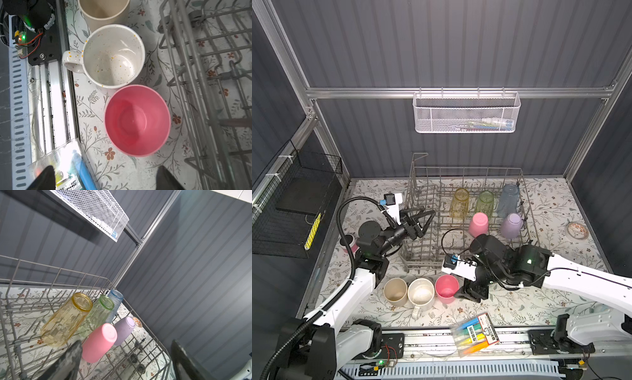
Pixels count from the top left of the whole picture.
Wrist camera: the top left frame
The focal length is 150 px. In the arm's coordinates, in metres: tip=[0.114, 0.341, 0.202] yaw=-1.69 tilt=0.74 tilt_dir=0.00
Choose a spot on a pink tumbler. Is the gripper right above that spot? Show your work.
Pink tumbler: pixel (137, 119)
Where the gripper would land: (114, 145)
Gap right in the image ≈ 0.041 m
Gap up in the image ≈ 0.042 m
Image right, in the arm's axes = (cos(yaw), sin(yaw)) = (cos(-1.69), sin(-1.69)) = (-0.119, -0.993)
Image up, in the arm's axes = (-sin(yaw), cos(yaw)) = (0.993, -0.119)
Move = gap right * image right + gap up * image up = 0.041 * (-0.119, -0.993) + 0.042 * (0.993, -0.119) = (0.037, -0.046) m
New position = tip + move = (0.114, 0.341) + (0.037, -0.046) = (0.151, 0.295) m
Length of the move = sqrt(0.037^2 + (-0.046)^2) = 0.059 m
Lined up (within 0.02 m)? 0.059 >= 0.02, so no
